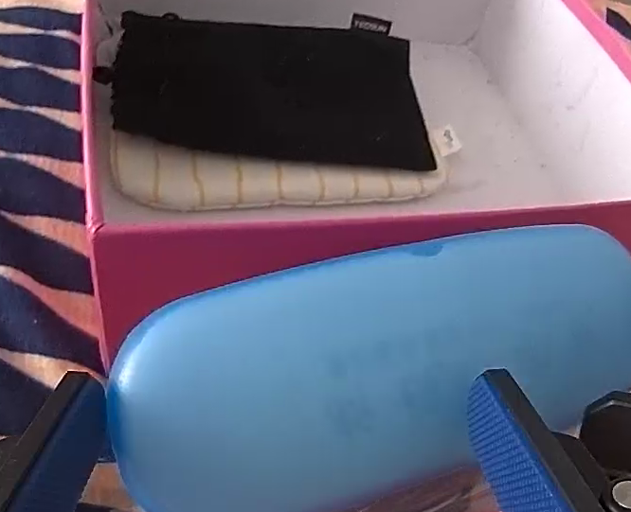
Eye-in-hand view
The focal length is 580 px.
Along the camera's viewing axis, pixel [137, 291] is seventeen centimetres out.
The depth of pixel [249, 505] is eleven centimetres.
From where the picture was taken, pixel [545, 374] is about thirteen centimetres away.
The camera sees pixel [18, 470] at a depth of eight centimetres.
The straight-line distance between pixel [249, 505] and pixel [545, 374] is eight centimetres.
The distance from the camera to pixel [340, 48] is thirty-two centimetres.
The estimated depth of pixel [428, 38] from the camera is forty-two centimetres.
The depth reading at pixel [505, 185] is thirty-five centimetres.
